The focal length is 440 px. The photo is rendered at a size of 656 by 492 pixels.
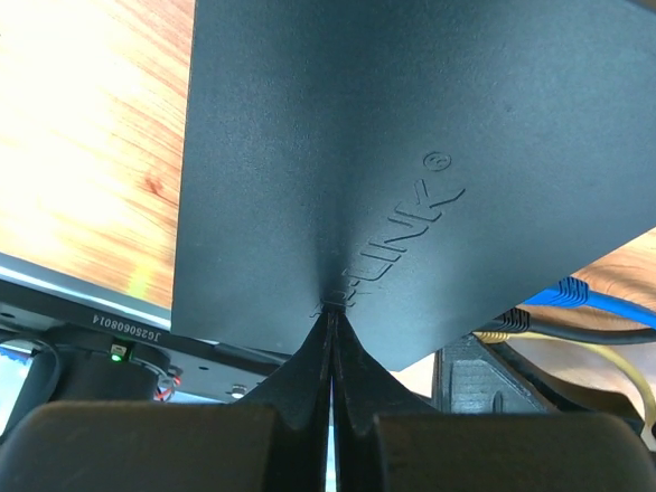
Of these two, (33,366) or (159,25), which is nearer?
(159,25)

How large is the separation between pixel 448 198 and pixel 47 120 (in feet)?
0.330

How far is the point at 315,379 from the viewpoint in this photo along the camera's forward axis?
0.086 meters

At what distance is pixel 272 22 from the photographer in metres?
0.064

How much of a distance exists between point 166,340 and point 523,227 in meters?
0.198

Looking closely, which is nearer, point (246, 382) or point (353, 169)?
point (353, 169)

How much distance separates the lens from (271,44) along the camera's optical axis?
0.066 m

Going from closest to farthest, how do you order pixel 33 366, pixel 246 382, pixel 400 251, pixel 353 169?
pixel 353 169 < pixel 400 251 < pixel 33 366 < pixel 246 382

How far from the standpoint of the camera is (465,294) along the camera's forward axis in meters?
0.124

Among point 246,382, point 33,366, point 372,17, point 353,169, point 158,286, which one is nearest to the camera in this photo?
point 372,17

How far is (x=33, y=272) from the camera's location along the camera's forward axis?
0.616 ft

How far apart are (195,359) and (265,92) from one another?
0.215 metres

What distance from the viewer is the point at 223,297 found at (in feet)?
0.449

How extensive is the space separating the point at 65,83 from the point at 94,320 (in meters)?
0.145

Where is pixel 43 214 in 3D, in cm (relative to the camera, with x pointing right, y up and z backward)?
(-9.7, 1.1, -14.9)

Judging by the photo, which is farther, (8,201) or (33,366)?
(33,366)

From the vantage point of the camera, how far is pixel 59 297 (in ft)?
0.679

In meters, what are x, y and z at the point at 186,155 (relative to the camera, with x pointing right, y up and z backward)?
(-0.028, 0.018, -0.088)

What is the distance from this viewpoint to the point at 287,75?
2.77 inches

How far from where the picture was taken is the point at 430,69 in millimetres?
66

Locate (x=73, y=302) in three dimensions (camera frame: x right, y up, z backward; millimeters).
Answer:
(-122, -27, -210)

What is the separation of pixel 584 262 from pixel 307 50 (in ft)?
0.272

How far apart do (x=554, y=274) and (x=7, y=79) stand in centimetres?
14.0
